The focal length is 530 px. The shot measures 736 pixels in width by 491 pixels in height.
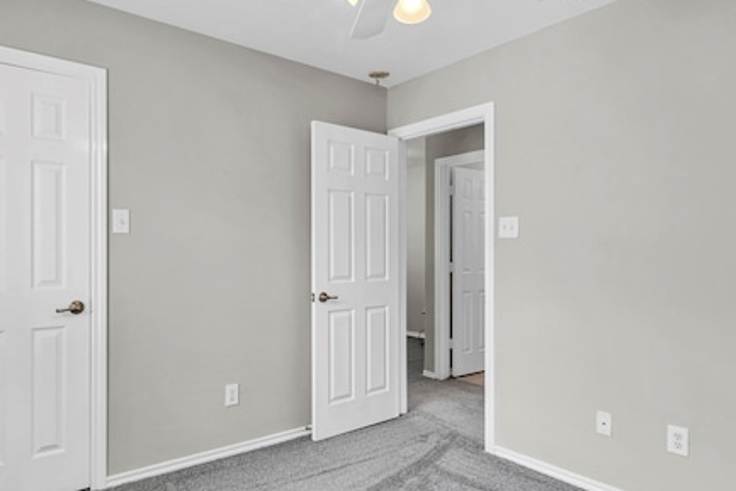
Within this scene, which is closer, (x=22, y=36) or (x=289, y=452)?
(x=22, y=36)

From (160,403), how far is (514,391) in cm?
197

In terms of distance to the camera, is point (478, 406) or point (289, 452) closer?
point (289, 452)

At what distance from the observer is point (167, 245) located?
9.13 feet

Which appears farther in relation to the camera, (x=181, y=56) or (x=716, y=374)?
(x=181, y=56)

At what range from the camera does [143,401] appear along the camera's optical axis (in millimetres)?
2680

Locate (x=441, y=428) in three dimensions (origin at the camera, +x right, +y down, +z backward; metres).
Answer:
(0.48, 1.22, -3.58)

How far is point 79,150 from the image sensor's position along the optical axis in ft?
8.14

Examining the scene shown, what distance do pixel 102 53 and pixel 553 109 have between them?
2345mm

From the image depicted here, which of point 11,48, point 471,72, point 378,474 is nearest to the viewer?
point 11,48

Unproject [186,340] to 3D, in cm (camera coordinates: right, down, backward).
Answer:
(-100, 52, -285)

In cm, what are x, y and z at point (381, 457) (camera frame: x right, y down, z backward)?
(7, 122, -305)

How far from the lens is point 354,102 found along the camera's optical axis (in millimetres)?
3752

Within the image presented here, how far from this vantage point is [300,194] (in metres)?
3.41

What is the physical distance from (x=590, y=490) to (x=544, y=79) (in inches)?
84.4

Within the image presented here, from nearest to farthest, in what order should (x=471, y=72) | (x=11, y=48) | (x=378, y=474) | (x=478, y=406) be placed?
(x=11, y=48), (x=378, y=474), (x=471, y=72), (x=478, y=406)

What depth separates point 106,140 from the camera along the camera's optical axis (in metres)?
2.56

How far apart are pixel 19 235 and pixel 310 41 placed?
1.85 metres

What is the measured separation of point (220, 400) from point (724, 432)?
2.42 meters

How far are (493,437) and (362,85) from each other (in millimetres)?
2471

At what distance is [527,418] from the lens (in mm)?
3056

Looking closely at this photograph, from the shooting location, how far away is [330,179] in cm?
340

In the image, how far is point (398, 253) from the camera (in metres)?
3.83
